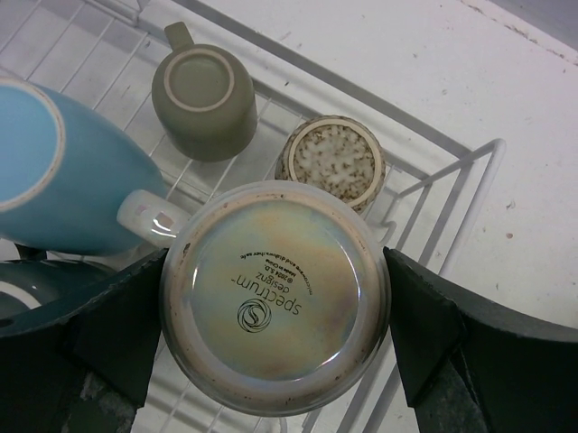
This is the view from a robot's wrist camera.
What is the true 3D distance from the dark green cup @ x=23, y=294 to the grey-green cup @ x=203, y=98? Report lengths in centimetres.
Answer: Straight line: 13.0 cm.
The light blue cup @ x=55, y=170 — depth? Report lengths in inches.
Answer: It's roughly 5.5 in from the lens.
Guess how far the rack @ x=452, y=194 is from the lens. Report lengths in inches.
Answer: I'd say 8.0 in.
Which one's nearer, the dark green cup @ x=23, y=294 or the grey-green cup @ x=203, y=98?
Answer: The dark green cup, by the look of it.
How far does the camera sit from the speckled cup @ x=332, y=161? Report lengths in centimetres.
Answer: Estimated at 21.8 cm.
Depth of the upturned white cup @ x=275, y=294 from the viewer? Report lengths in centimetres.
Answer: Roughly 11.8 cm.
